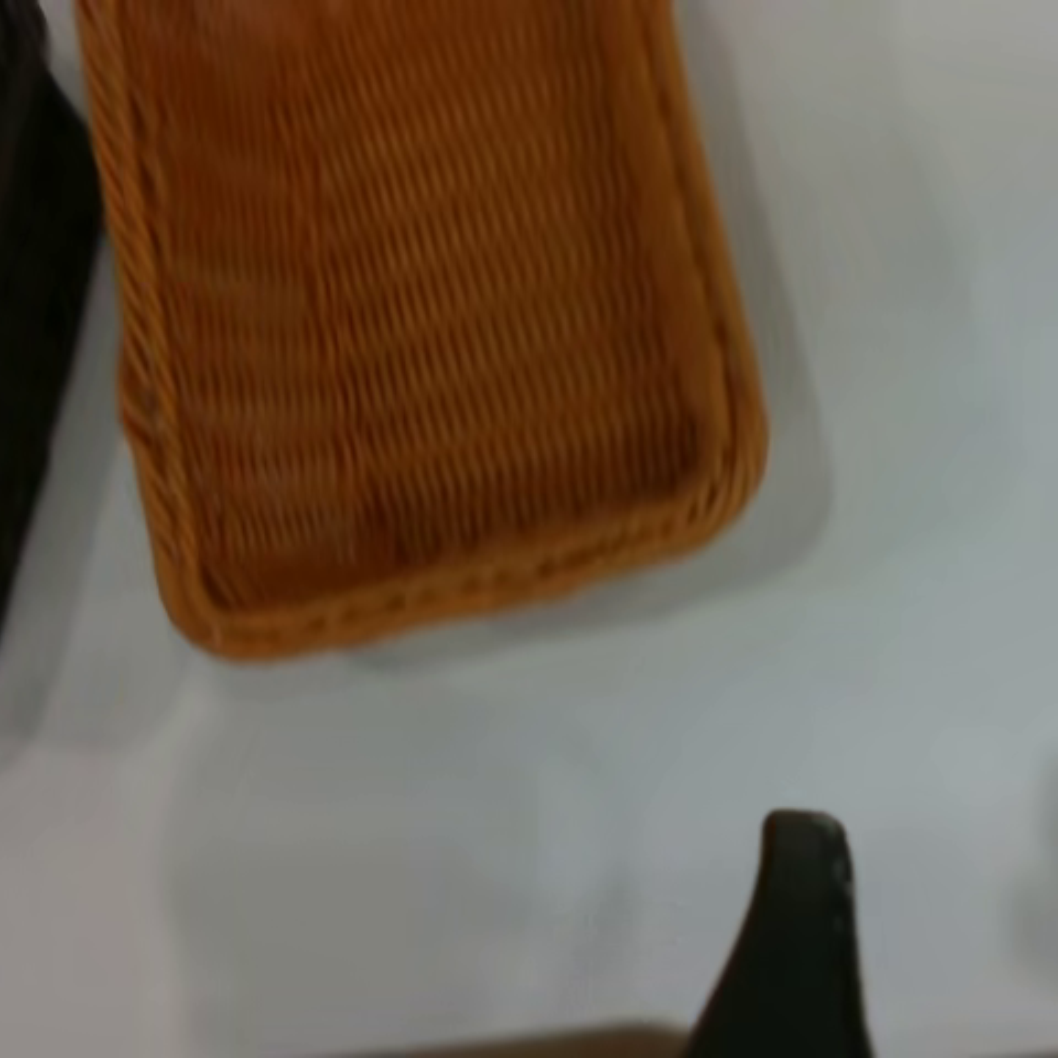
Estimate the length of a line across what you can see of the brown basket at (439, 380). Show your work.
True size ~ 20.9 cm
Edge pixels: (125, 334), (730, 270)
Size in the image = sqrt((730 - 125)**2 + (334 - 270)**2) = 608 px
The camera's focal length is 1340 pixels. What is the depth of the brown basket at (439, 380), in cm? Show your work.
Depth = focal length * true size / size in the image = 1340 * 20.9 / 608 = 46.1 cm
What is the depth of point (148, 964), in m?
0.508
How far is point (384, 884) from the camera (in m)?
0.486
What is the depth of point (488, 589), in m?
0.402
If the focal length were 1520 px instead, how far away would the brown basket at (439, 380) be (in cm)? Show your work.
Depth = focal length * true size / size in the image = 1520 * 20.9 / 608 = 52.2 cm
